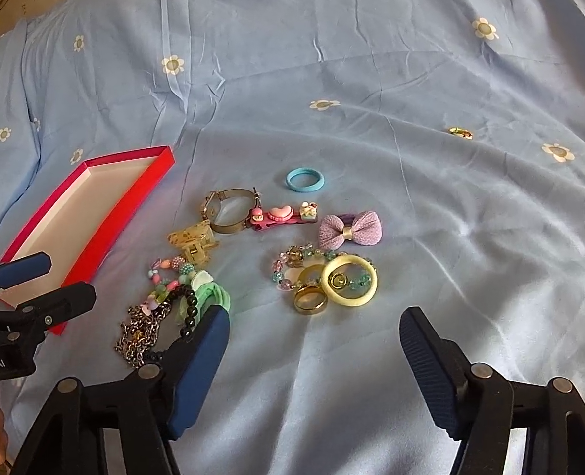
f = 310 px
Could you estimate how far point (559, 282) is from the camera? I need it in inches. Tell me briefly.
Close to 5.5 in.
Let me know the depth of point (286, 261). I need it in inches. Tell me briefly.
Maybe 9.1 in.
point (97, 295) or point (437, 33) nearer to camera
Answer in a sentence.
Point (97, 295) is closer.
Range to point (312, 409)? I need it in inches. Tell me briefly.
Looks like 5.4 in.
